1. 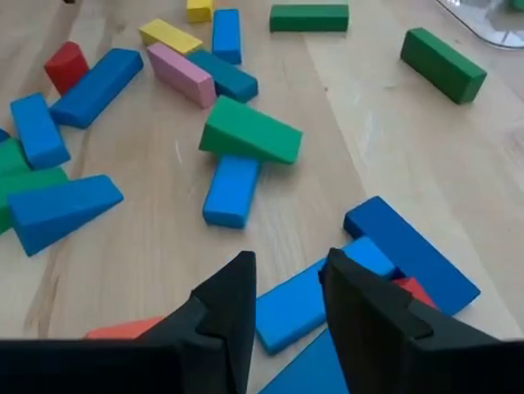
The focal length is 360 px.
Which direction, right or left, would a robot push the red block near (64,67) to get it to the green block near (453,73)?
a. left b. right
b
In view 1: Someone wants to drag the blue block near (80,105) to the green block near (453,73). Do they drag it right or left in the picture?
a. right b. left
a
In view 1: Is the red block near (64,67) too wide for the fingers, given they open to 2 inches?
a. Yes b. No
b
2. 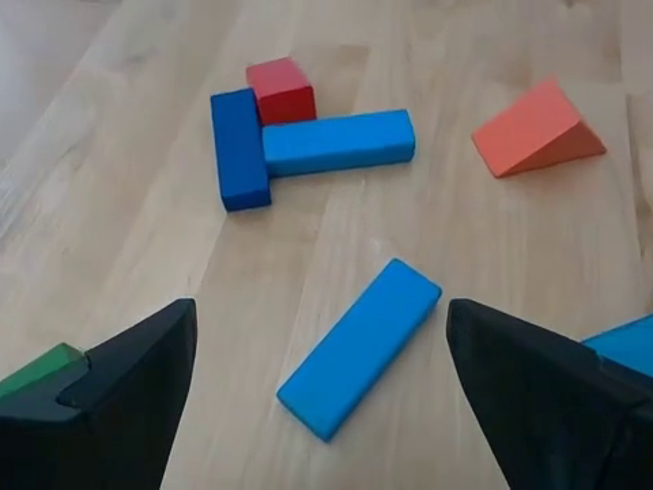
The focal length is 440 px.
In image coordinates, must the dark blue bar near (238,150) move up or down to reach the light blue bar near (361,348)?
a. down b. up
a
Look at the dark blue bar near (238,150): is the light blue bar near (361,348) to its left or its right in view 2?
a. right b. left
a
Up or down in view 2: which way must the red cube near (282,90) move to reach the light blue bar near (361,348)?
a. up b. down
b
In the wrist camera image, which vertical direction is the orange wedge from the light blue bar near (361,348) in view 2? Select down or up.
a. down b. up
b
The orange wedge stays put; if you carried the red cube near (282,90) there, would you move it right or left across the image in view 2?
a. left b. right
b
